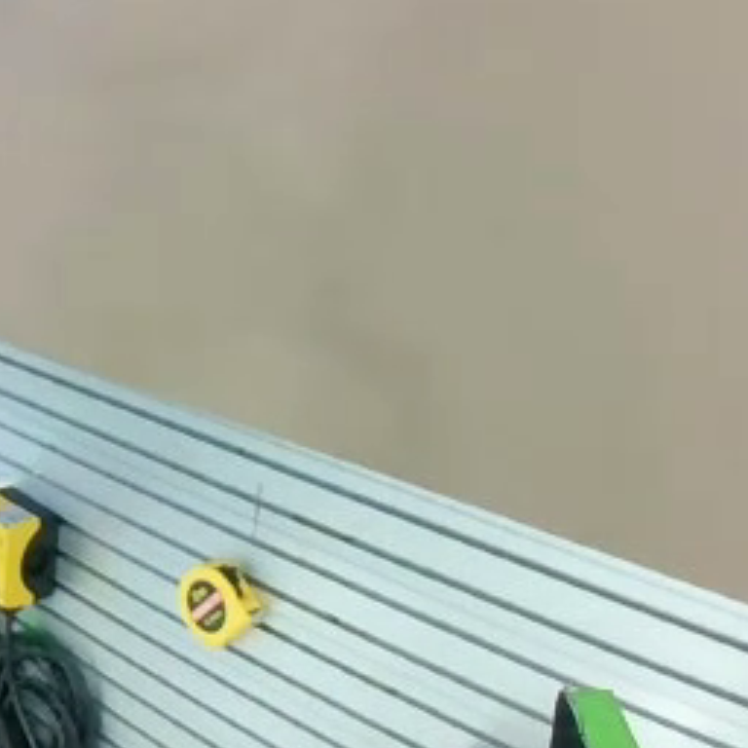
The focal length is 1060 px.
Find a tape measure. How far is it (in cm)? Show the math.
Location: (223, 606)
Opposite edges: (194, 572), (241, 635)
Span in the image = sqrt((241 - 194)^2 + (635 - 572)^2) = 79 px
True span: about 5.7 cm
Depth = focal length * true span / span in the image = 1060 * 5.7 / 79 = 76.5 cm
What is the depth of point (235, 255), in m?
0.530
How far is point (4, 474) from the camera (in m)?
0.937
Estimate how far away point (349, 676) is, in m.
0.702
